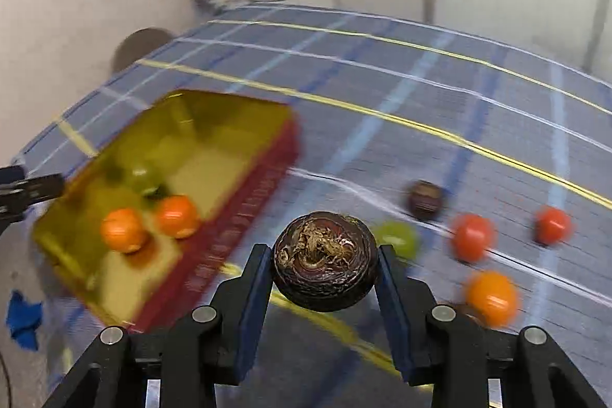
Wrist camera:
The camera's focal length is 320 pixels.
[request] Is the dark brown wrinkled round fruit's width bigger than 1 in? Reply YES or NO.
[reply] YES
[request] Which is closer to the camera if you compare the gold rectangular tin and the dark brown wrinkled round fruit?
[reply] I'd say the dark brown wrinkled round fruit.
[request] Estimate the distance from the camera to the plaid-clothed bench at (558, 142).
[reply] The depth is 11 in.
